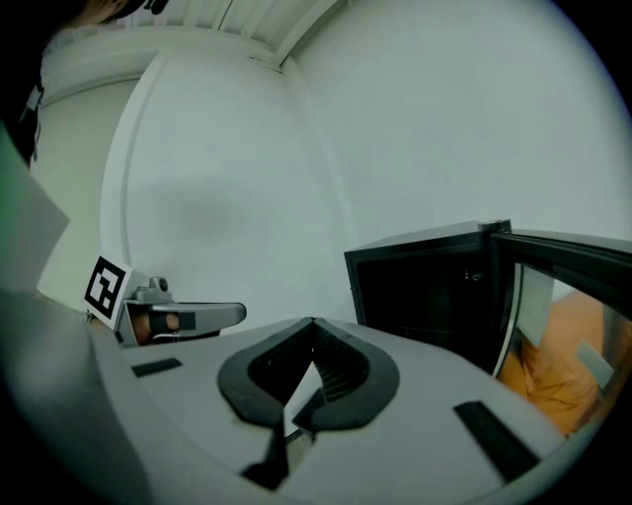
The spot at pixel column 428, row 220 and the spot at pixel column 285, row 141: which is further from the camera? spot at pixel column 285, row 141
The spot at pixel column 237, row 252 and the spot at pixel column 330, row 188: which is further from the camera? spot at pixel column 330, row 188
The spot at pixel column 339, row 312 and the spot at pixel column 288, row 268: which is further from the camera? spot at pixel column 339, row 312
Let me know whether the spot at pixel column 206, row 150 is farther from the camera than 9.2 inches. Reply YES or NO. YES
Give an estimate of the distance between the spot at pixel column 285, row 141 and the spot at pixel column 428, row 220. Report lengths in inches. 34.6
What's the distance between the spot at pixel column 288, row 268 and the spot at pixel column 237, row 252? Report lengths in inches. 9.7
